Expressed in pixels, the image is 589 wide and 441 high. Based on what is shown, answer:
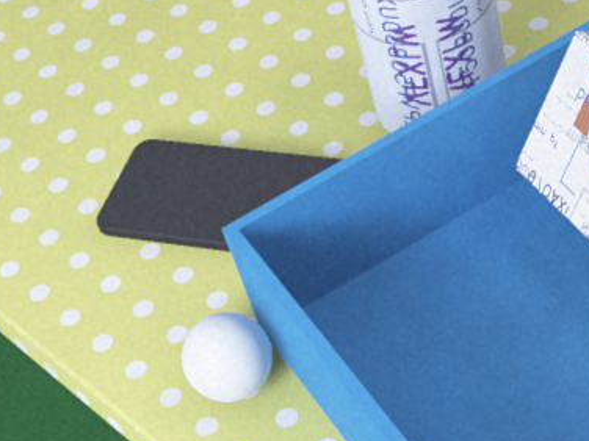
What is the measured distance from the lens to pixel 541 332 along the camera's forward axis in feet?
2.424

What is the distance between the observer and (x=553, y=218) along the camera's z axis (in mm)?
785

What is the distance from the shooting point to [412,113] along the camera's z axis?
821mm

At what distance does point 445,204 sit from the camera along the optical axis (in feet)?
2.587

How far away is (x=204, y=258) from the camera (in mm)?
823

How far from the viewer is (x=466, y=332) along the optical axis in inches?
29.48

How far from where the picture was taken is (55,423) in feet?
6.258

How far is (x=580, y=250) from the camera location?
767 millimetres
